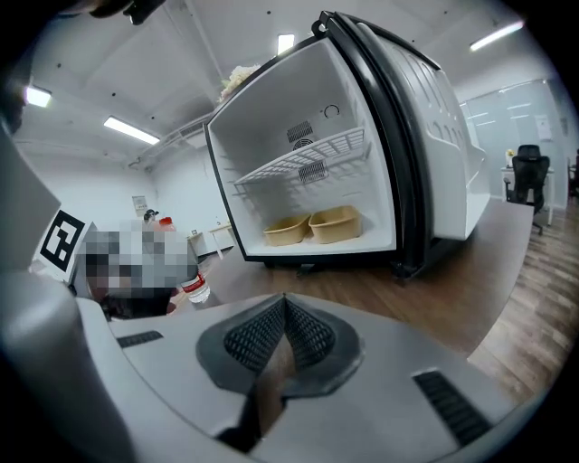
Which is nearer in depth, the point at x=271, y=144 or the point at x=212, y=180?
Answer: The point at x=271, y=144.
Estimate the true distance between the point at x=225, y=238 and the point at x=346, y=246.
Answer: About 3805 mm.
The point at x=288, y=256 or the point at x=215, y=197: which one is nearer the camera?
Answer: The point at x=288, y=256.
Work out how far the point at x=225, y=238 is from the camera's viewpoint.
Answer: About 3587 mm.
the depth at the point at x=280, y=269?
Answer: About 362 mm.
